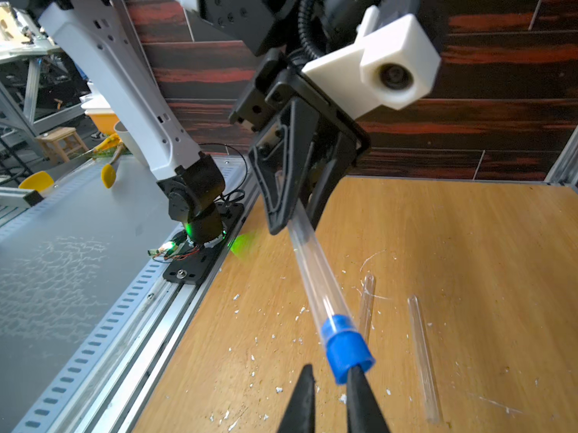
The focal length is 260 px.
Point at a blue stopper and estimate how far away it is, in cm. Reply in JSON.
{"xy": [348, 352], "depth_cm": 9.5}
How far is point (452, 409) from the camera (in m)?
0.293
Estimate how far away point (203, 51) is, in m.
0.612
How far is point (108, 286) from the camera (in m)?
0.447
